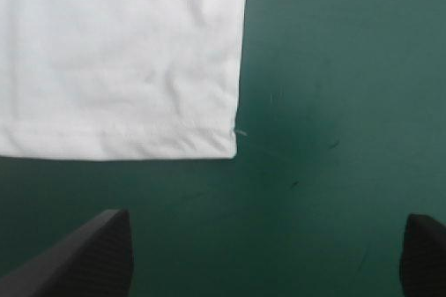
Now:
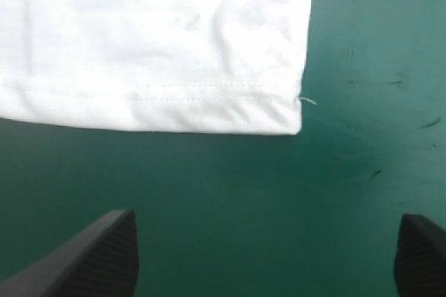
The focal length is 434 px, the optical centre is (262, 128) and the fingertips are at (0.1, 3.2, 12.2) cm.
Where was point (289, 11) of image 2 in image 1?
[223, 68]
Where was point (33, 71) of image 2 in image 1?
[18, 117]
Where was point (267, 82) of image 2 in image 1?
[209, 120]
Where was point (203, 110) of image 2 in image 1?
[159, 142]
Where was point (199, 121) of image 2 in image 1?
[156, 150]
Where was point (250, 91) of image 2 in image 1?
[196, 127]
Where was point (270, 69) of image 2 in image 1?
[210, 110]
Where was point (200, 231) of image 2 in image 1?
[161, 236]
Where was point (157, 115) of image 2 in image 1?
[122, 147]
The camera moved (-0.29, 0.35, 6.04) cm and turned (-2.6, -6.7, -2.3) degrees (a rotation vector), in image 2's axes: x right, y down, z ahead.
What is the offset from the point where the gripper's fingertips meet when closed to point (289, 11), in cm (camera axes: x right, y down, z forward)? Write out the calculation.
Same point in image 1: (223, 68)
Lens distortion: small
Corrected for the turn = (223, 68) rotated by (2.6, 6.7, 2.3) degrees = (277, 48)
Shift in y = 48 − 11 = 37 px
Pixels from centre = 48 − 128 = -80 px
Depth = (focal length × move down − pixels from centre × move ahead) ÷ shift = (434 × 0.35 − (-80) × 6.04) ÷ 37 = (151.9 − (-483.2)) ÷ 37 = 635.1 ÷ 37 = 17.2 cm
Right of the camera = (x − centre x) × depth ÷ focal length = (289 − 262) × 17.2 ÷ 434 = 1.1 cm
Down from the camera = (y − centre y) × depth ÷ focal length = (11 − 128) × 17.2 ÷ 434 = -4.6 cm
Offset = (right, down, depth) − fingertips = (1.1, -4.6, 17.2) − (0.1, 3.2, 12.2) = (1.0, -7.8, 5.0) cm
Would closing now pinch that exact spot? no
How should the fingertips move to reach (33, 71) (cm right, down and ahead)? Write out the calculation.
Same point in image 1: (18, 117)
Lens distortion: small
Corrected for the turn = (18, 117) rotated by (2.6, 6.7, 2.3) degrees = (81, 90)
Shift in x = 81 − 33 = 48 px
Pixels from centre = 81 − 262 = -181 px
Depth = (focal length × move right − pixels from centre × move ahead) ÷ shift = (434 × (-0.29) − (-181) × 6.04) ÷ 48 = (-125.86 − (-1093.24)) ÷ 48 = 967.38 ÷ 48 = 20.2 cm
Right of the camera = (x − centre x) × depth ÷ focal length = (33 − 262) × 20.2 ÷ 434 = -10.7 cm
Down from the camera = (y − centre y) × depth ÷ focal length = (71 − 128) × 20.2 ÷ 434 = -2.7 cm
Offset = (right, down, depth) − fingertips = (-10.7, -2.7, 20.2) − (0.1, 3.2, 12.2) = (-10.8, -5.9, 8.0) cm
Would closing now pinch that exact spot? no
